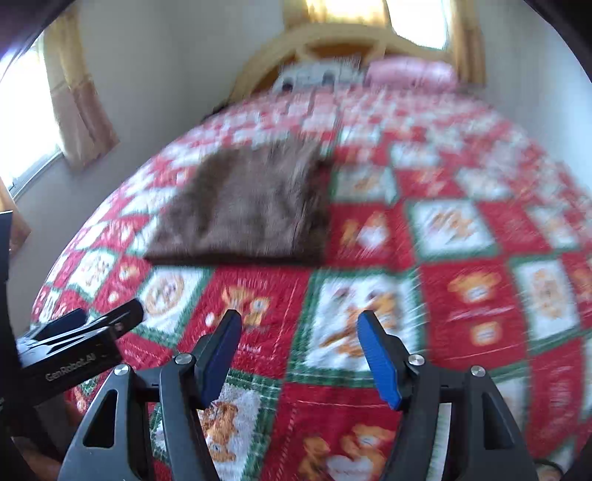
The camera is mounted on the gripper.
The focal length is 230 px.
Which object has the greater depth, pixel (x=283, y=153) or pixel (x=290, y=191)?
Of pixel (x=283, y=153) and pixel (x=290, y=191), the camera is farther from pixel (x=283, y=153).
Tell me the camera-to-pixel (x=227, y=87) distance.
From the lens, pixel (x=227, y=87) is about 1.463m away.
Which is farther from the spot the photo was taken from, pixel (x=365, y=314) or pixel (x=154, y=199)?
Looking at pixel (x=365, y=314) and pixel (x=154, y=199), the one further back is pixel (x=154, y=199).
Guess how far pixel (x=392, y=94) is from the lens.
Pixel (x=392, y=94) is at a depth of 0.760m.
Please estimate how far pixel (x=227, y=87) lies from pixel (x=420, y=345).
Between pixel (x=227, y=87) and pixel (x=420, y=345), the distance is 2.101m.
